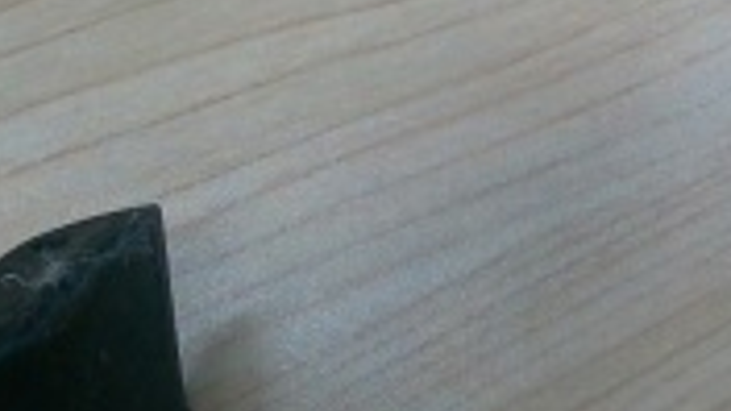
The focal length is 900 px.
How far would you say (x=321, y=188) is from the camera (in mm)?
111

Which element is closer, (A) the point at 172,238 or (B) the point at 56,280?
(B) the point at 56,280

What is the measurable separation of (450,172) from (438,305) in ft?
0.056

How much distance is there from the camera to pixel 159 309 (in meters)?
0.086

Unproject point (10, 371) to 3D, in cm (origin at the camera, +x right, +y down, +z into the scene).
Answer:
(-2.4, 1.2, 6.8)

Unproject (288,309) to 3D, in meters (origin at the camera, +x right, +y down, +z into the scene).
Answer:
(-0.008, 0.012, 0.105)

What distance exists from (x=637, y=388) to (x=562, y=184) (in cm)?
2.6

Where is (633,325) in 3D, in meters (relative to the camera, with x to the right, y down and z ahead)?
(0.030, 0.013, 0.097)

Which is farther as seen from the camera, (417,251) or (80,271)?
(417,251)

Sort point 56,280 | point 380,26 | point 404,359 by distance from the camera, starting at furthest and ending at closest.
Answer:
point 380,26 > point 404,359 > point 56,280

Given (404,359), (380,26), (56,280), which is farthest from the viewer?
(380,26)

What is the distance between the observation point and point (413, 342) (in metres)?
0.100

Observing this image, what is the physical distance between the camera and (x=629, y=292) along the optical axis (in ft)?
0.324

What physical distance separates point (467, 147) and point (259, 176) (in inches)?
0.99

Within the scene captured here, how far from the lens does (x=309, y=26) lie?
122mm

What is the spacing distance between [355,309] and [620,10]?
0.172ft

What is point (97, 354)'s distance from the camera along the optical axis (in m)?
0.077

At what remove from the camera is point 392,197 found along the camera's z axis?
0.109 m

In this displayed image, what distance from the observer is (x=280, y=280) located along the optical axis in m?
0.106

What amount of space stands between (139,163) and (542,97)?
50mm

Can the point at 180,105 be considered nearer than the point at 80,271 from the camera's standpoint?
No

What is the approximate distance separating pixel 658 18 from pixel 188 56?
61mm

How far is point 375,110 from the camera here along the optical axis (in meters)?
0.114
